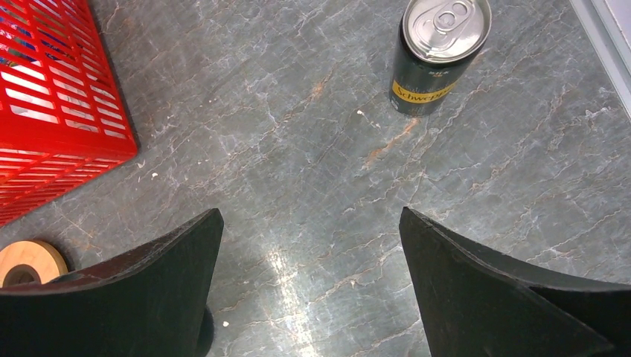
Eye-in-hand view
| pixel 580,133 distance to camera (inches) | 12 |
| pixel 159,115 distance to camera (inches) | 16 |
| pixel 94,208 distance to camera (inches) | 17 |
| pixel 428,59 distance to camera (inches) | 8 |
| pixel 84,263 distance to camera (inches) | 17 |
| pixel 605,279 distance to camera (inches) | 12 |
